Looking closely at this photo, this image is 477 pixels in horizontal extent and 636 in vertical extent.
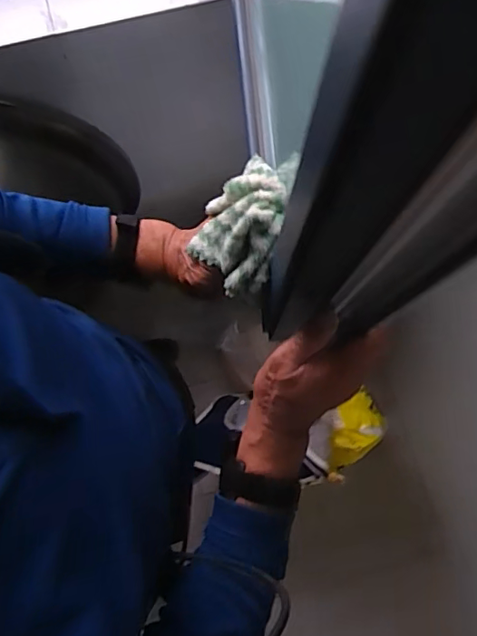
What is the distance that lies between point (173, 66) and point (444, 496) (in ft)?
4.338

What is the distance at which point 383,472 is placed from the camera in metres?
1.601

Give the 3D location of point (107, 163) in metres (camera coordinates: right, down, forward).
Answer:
(-0.233, -0.275, 0.927)

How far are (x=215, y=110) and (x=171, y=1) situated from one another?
187mm

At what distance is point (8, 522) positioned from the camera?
0.225m

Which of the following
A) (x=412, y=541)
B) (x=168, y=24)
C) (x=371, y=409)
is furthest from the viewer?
(x=412, y=541)

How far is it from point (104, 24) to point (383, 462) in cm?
139.1

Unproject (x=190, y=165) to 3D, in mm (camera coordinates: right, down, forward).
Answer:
(-90, -289, 986)

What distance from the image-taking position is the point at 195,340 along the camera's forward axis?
1.437 metres

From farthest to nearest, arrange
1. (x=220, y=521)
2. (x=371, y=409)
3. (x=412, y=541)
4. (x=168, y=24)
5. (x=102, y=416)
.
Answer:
(x=412, y=541), (x=371, y=409), (x=168, y=24), (x=220, y=521), (x=102, y=416)

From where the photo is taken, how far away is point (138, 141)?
3.054 feet

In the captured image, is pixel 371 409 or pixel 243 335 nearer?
pixel 371 409

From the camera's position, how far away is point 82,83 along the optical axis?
0.796 metres

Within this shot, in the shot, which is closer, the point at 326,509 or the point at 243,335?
the point at 243,335

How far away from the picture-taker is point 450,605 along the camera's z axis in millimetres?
1295

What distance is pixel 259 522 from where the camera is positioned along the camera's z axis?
0.448 meters

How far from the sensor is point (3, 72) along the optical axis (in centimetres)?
74.0

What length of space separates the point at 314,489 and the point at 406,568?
341mm

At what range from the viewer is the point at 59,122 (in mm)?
849

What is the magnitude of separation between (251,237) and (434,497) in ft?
4.396

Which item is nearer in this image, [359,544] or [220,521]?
[220,521]

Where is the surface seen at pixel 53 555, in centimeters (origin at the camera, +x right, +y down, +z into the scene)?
(-8.6, 11.0, 24.2)

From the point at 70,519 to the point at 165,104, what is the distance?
29.97 inches
